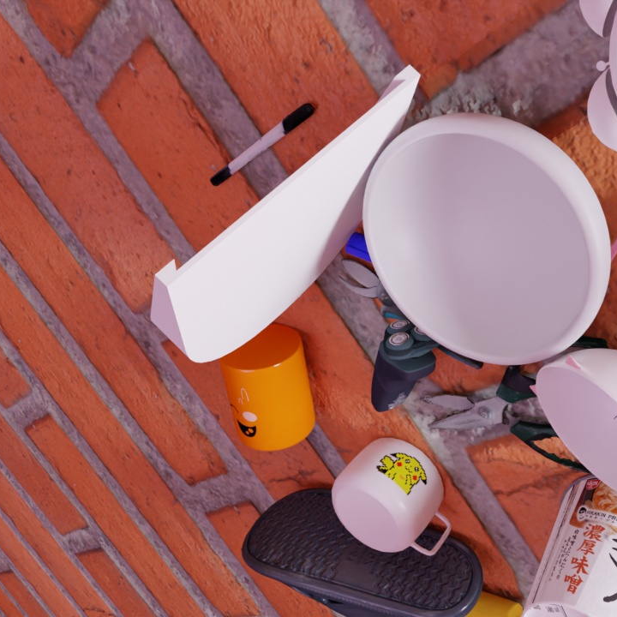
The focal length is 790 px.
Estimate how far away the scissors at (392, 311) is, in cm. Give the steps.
Opposite edges: (342, 260), (476, 368)
True span parallel to the image plane ≈ 14.0 cm
Span in the image = √((476 − 342)² + (368 − 260)²) = 172 px
Distance = focal length × true span ÷ span in the image = 790 × 14.0 ÷ 172 = 64.3 cm
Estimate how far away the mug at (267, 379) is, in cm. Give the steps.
Opposite edges: (259, 333), (287, 448)
True span parallel to the image plane ≈ 11.6 cm
Span in the image = √((287 − 259)² + (448 − 333)²) = 118 px
Distance = focal length × true span ÷ span in the image = 790 × 11.6 ÷ 118 = 77.7 cm
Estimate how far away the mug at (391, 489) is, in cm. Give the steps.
Opposite edges: (331, 496), (443, 496)
True span parallel to the image plane ≈ 10.7 cm
Span in the image = 443 − 331 = 112 px
Distance = focal length × true span ÷ span in the image = 790 × 10.7 ÷ 112 = 75.5 cm
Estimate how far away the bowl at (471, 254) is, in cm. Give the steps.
Opposite edges: (485, 115), (487, 363)
True span parallel to the image plane ≈ 16.9 cm
Span in the image = √((487 − 485)² + (363 − 115)²) = 248 px
Distance = focal length × true span ÷ span in the image = 790 × 16.9 ÷ 248 = 53.8 cm
